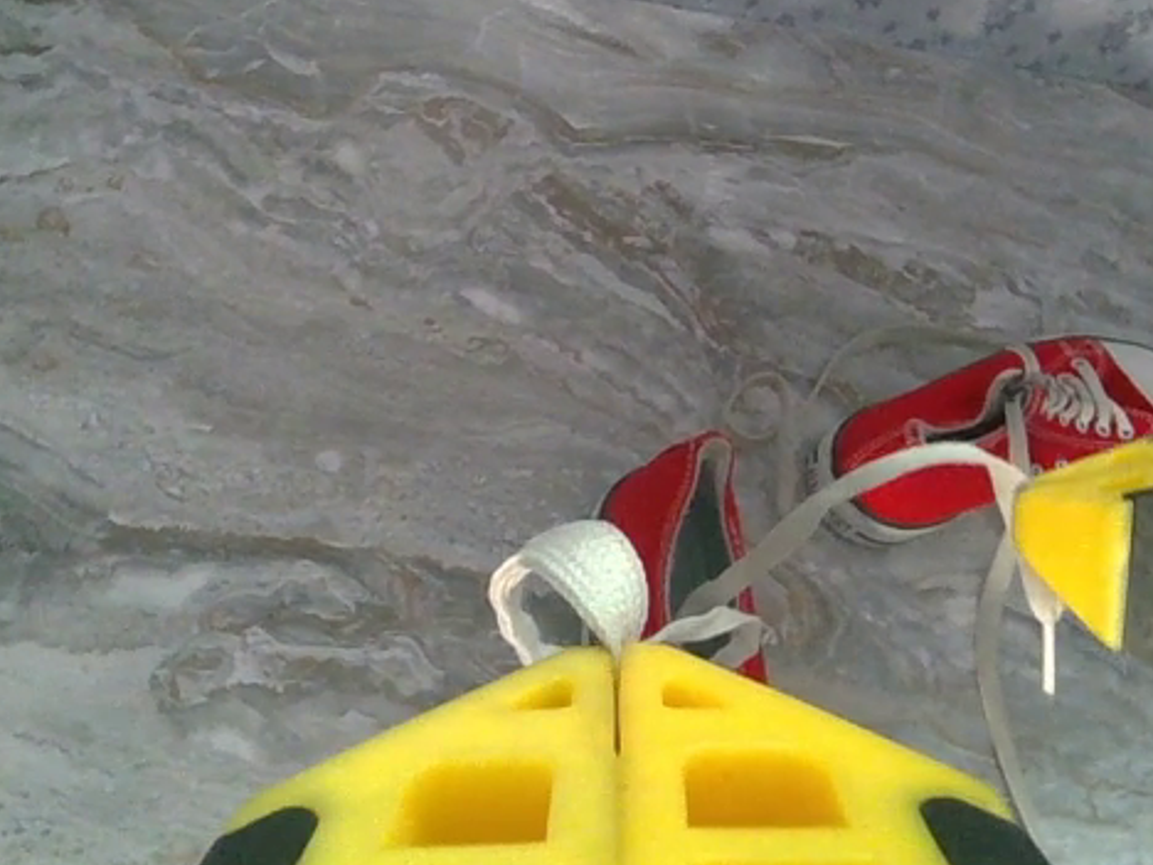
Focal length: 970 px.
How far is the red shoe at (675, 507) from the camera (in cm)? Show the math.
Real size ≈ 5.4 cm
Edge pixels: (656, 457), (704, 581)
Size in the image = sqrt((704 - 656)^2 + (581 - 457)^2) = 133 px
Distance = focal length * real size / size in the image = 970 * 5.4 / 133 = 39.4 cm
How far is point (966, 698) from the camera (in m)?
0.440
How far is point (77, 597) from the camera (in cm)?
35.1
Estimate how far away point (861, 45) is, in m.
0.696
